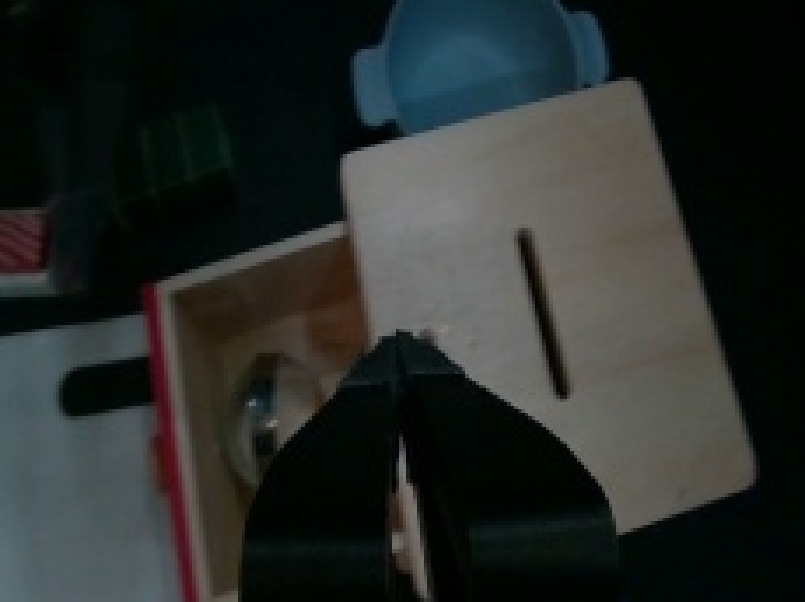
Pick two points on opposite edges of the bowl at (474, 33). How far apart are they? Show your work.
Actual span ~ 13.8 cm
Edges: (352, 65), (565, 9)
Span in pixels = sqrt((565 - 352)**2 + (65 - 9)**2) = 220 px
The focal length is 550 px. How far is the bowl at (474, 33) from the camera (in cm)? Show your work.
Distance from the camera = focal length * actual span / span in pixels = 550 * 13.8 / 220 = 34.5 cm
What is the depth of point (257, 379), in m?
0.284
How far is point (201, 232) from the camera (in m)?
0.356
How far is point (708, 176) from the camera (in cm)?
38.9
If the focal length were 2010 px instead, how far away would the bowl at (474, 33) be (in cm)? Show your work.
Distance from the camera = focal length * actual span / span in pixels = 2010 * 13.8 / 220 = 126.1 cm
